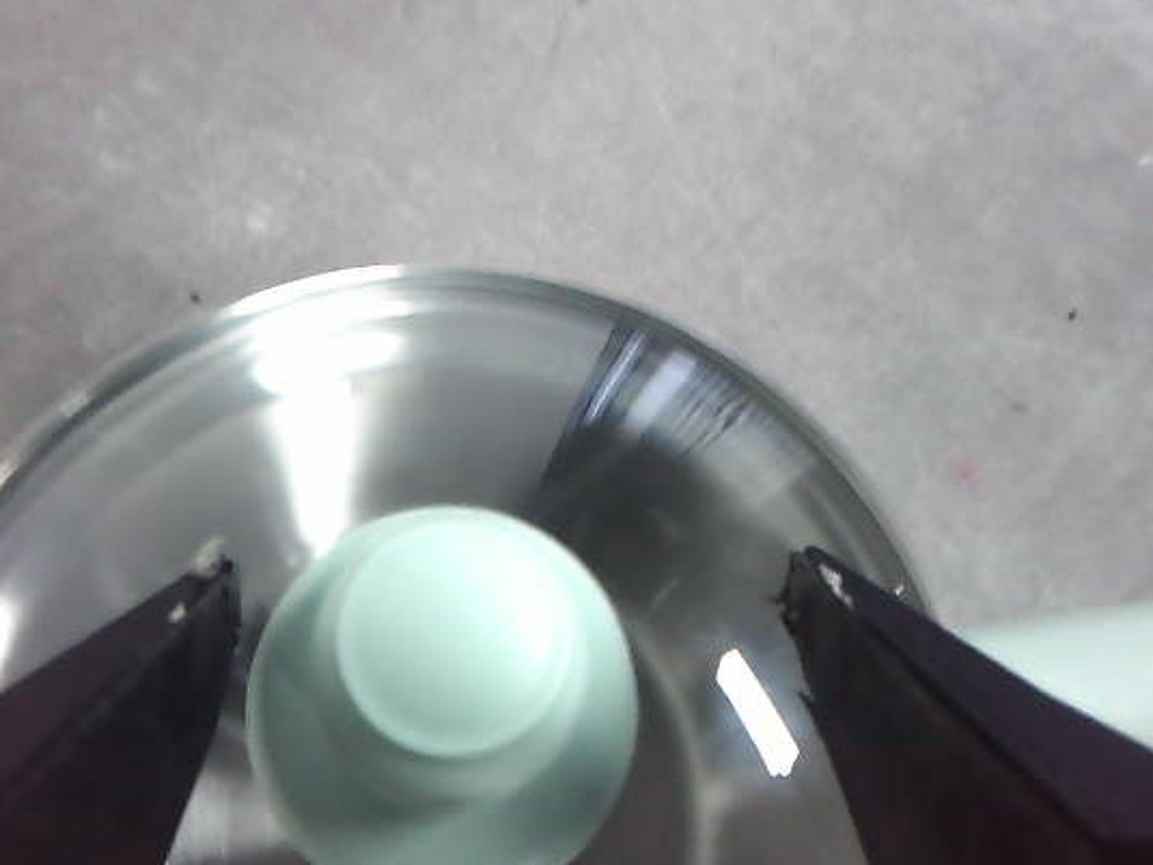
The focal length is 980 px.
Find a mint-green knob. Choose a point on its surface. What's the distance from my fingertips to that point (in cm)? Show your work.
Where the fingertips would meet: at (523, 582), depth: about 12.3 cm
Mint-green knob: at (445, 712), depth: about 10.5 cm
Forward = object depth - fingertip depth = 10.5 - 12.3 = -1.8 cm
Right of the fingertips: about -0.9 cm
Down from the fingertips: about 1.0 cm
Total distance = sqrt(forward^2 + right^2 + down^2) = sqrt((-1.8)^2 + (-0.9)^2 + 1.0^2) = 2.2 cm
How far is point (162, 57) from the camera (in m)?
0.400
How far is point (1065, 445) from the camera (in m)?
0.343
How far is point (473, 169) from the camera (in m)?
0.385
